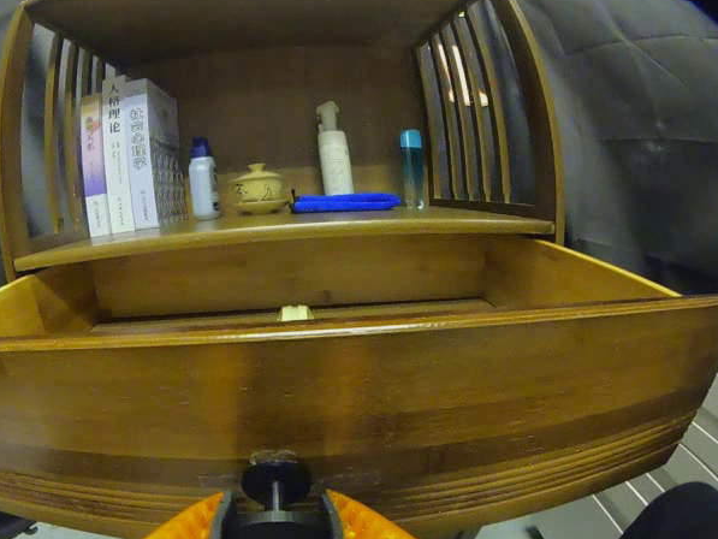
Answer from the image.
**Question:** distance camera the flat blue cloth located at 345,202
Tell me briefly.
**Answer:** Approximately 0.510 m.

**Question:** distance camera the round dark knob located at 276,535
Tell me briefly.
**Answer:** Approximately 0.095 m.

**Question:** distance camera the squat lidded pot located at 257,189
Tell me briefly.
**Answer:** Approximately 0.528 m.

